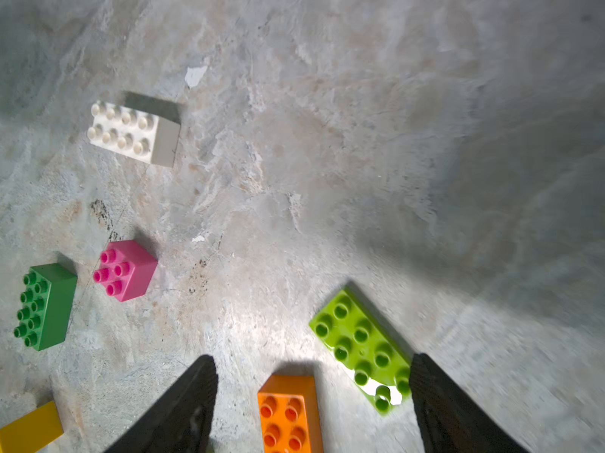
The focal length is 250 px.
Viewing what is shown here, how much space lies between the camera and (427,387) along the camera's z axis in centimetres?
8.0

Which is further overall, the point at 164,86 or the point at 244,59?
the point at 164,86

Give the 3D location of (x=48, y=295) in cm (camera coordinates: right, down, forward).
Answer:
(-22.1, 5.6, 22.9)

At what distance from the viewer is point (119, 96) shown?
225 millimetres

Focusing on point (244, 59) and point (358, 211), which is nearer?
point (358, 211)

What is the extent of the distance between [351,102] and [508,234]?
0.386ft

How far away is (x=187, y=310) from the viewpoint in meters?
0.207

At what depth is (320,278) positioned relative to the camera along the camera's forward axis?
0.172 meters

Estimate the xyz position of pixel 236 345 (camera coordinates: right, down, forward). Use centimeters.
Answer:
(-4.9, 8.3, 19.4)

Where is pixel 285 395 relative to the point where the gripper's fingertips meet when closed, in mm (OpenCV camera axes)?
(-13, 50, 66)

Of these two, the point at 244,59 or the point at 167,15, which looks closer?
the point at 244,59

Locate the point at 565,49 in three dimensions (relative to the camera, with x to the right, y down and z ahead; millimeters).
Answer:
(139, -87, 129)

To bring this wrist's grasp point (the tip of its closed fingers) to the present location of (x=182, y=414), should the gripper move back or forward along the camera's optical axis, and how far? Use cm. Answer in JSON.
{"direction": "back", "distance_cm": 1.7}

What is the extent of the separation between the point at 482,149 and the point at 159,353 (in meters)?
0.272

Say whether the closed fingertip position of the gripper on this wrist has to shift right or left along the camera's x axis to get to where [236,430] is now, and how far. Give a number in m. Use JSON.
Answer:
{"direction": "left", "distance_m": 0.052}

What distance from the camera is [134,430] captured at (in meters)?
0.066

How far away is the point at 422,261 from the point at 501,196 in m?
0.054

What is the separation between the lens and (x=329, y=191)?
0.170m

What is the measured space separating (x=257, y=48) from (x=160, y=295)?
196mm

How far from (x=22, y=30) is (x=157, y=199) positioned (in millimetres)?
238

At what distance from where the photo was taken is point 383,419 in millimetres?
164

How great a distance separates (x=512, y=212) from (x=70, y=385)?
0.385 meters

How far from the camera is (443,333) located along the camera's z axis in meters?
0.149

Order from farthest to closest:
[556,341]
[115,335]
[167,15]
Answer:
1. [115,335]
2. [167,15]
3. [556,341]

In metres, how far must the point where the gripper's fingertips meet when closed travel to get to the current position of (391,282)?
0.082

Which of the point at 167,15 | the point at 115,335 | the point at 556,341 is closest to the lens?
the point at 556,341

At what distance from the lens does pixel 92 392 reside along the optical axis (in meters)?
0.243
